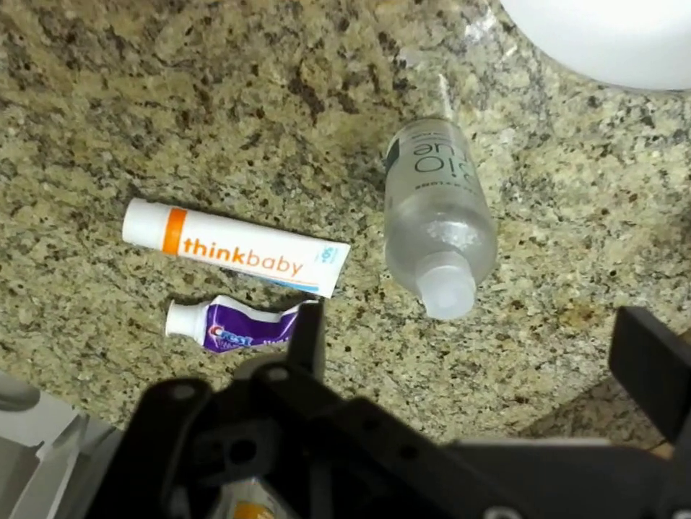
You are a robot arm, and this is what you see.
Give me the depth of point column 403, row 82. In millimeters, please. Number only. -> 340
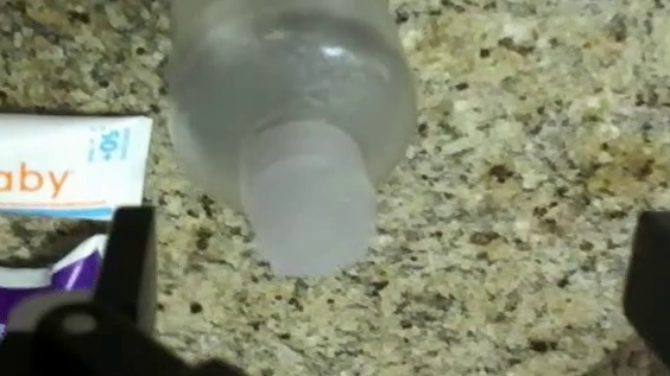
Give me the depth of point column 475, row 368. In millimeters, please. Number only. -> 464
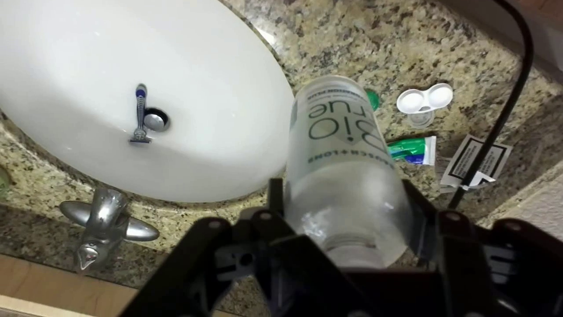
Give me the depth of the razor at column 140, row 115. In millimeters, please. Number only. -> 586
